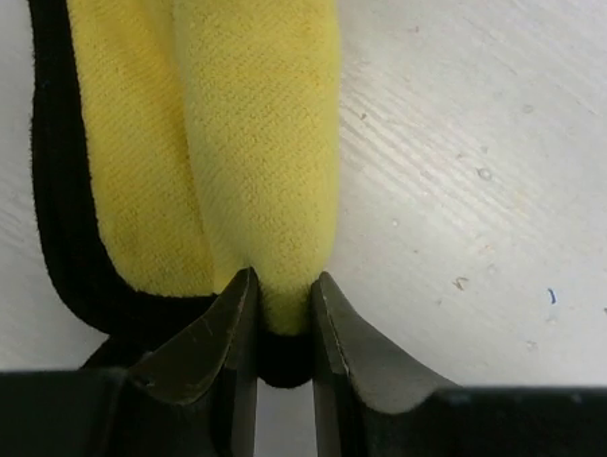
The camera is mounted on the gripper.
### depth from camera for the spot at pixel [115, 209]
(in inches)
6.1 inches

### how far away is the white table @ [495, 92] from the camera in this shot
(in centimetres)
16.9 centimetres

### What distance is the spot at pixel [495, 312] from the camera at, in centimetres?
17.5 centimetres

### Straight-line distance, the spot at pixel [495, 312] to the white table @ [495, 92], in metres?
0.071 metres

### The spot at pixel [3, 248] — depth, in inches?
6.4 inches

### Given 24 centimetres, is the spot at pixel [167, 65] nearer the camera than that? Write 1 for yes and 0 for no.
1

